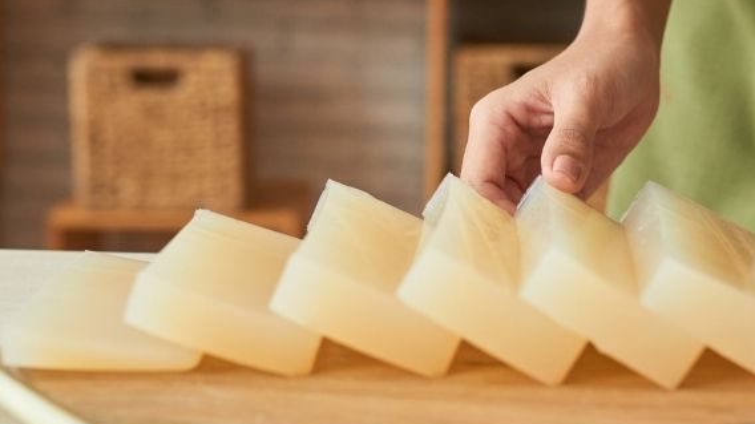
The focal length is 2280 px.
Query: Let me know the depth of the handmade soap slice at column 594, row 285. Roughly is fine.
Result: Approximately 739 mm.
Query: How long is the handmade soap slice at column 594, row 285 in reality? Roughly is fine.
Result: It's 78 mm long.
